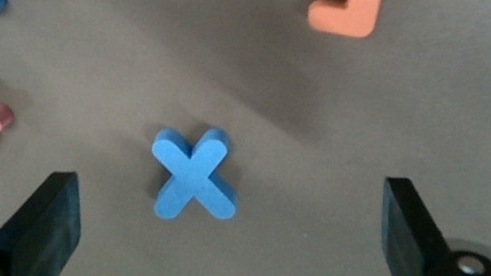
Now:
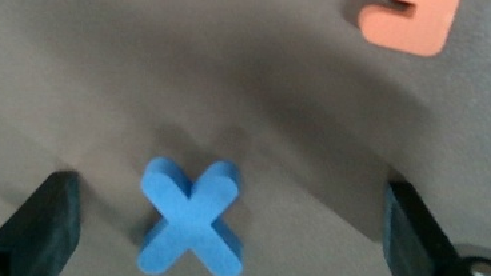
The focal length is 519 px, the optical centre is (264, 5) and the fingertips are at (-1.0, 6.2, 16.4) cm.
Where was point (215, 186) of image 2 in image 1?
[209, 147]
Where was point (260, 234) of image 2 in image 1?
[250, 181]
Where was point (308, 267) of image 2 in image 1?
[289, 206]
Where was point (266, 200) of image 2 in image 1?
[251, 155]
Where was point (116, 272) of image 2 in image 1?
[140, 220]
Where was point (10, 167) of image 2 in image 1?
[51, 143]
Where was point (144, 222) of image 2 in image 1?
[158, 178]
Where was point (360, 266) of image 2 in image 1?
[332, 203]
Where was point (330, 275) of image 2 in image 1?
[307, 212]
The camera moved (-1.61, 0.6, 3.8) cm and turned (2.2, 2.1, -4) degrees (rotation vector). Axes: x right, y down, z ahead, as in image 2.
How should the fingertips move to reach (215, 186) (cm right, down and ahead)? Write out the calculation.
Match in image 1: (209, 147)
Lens distortion: small
With the camera's turn undone = (209, 147) rotated by (-2.2, -2.1, 4) degrees = (178, 164)
Shift in x = 178 − 215 = -37 px
Pixels from centre = 178 − 264 = -86 px
Depth = (focal length × move right − pixels from centre × move ahead) ÷ shift = (519 × (-1.61) − (-86) × 3.8) ÷ (-37) = (-835.59 − (-326.8)) ÷ (-37) = -508.79 ÷ (-37) = 13.8 cm
Right of the camera = (x − centre x) × depth ÷ focal length = (215 − 264) × 13.8 ÷ 519 = -1.3 cm
Down from the camera = (y − centre y) × depth ÷ focal length = (186 − 5) × 13.8 ÷ 519 = 4.8 cm
Offset = (right, down, depth) − fingertips = (-1.3, 4.8, 13.8) − (-1.0, 6.2, 16.4) = (-0.3, -1.4, -2.6) cm
Is that point where the fingertips would close? maybe
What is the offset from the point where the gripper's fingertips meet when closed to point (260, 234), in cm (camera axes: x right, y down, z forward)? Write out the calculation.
Match in image 1: (250, 181)
Lens distortion: small
With the camera's turn undone = (250, 181) rotated by (-2.2, -2.1, 4) degrees = (217, 202)
Shift in x = 217 − 260 = -43 px
Pixels from centre = 217 − 264 = -47 px
Depth = (focal length × move right − pixels from centre × move ahead) ÷ shift = (519 × (-1.61) − (-47) × 3.8) ÷ (-43) = (-835.59 − (-178.6)) ÷ (-43) = -656.99 ÷ (-43) = 15.3 cm
Right of the camera = (x − centre x) × depth ÷ focal length = (260 − 264) × 15.3 ÷ 519 = -0.1 cm
Down from the camera = (y − centre y) × depth ÷ focal length = (234 − 5) × 15.3 ÷ 519 = 6.8 cm
Offset = (right, down, depth) − fingertips = (-0.1, 6.8, 15.3) − (-1.0, 6.2, 16.4) = (0.9, 0.6, -1.1) cm
Is that point where the fingertips would close? yes
